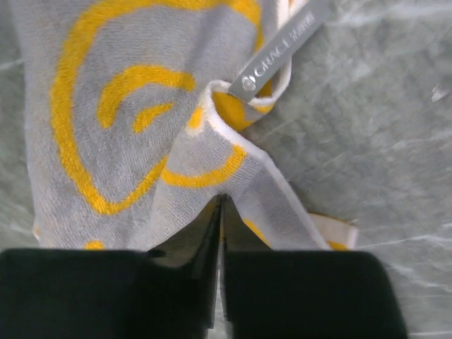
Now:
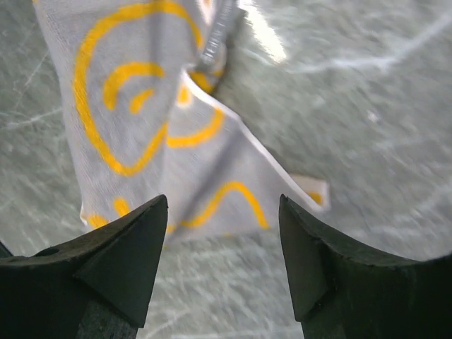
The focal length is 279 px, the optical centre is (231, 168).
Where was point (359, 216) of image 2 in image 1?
[397, 221]
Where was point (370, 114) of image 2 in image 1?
[435, 92]
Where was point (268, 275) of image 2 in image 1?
hidden
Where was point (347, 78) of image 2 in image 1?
[410, 36]
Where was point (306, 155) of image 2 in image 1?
[338, 145]
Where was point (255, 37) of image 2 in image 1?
out of view
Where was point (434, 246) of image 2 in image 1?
out of view
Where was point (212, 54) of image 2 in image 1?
moved
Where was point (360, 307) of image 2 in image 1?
on the gripper
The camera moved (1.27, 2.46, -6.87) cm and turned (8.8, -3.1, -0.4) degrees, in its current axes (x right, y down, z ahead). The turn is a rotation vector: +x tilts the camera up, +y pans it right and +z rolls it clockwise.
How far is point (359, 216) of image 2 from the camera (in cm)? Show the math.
In image 1: (397, 221)
Lens distortion: small
Corrected for the turn = (397, 221) rotated by (-8.8, 3.1, 0.4) degrees = (426, 271)
Parallax in x = 426 - 359 = 67 px
Pixels from centre = 426 - 231 = 195 px
Depth = (focal length * move right - pixels from centre * move ahead) / parallax = (279 * 1.27 - 195 * (-6.87)) / 67 = (354.33 - (-1339.65)) / 67 = 1693.98 / 67 = 25.3 cm
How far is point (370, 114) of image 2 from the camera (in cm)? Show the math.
In image 1: (435, 92)
Lens distortion: small
Corrected for the turn = (435, 92) rotated by (-8.8, 3.1, 0.4) degrees = (453, 136)
Parallax in x = 453 - 370 = 83 px
Pixels from centre = 453 - 231 = 222 px
Depth = (focal length * move right - pixels from centre * move ahead) / parallax = (279 * 1.27 - 222 * (-6.87)) / 83 = (354.33 - (-1525.14)) / 83 = 1879.47 / 83 = 22.6 cm
